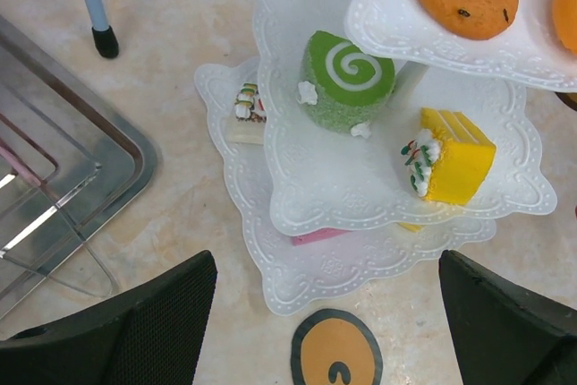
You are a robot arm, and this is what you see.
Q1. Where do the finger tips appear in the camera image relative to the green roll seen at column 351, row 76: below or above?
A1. below

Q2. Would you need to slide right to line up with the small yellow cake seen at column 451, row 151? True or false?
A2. true

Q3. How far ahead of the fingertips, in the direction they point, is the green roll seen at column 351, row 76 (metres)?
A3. 0.130 metres

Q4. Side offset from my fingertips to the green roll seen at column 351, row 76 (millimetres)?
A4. 14 millimetres right

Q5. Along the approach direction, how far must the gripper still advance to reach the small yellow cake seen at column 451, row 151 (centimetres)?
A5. 8.5 centimetres

